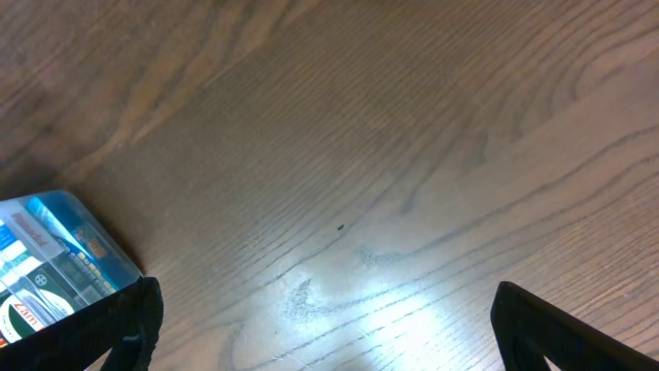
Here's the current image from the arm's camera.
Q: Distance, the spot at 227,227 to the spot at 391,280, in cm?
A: Just about 15.1 centimeters.
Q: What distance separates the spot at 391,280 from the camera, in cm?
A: About 29.5 centimeters from the camera.
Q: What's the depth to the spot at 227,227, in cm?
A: 28.6 centimeters from the camera.
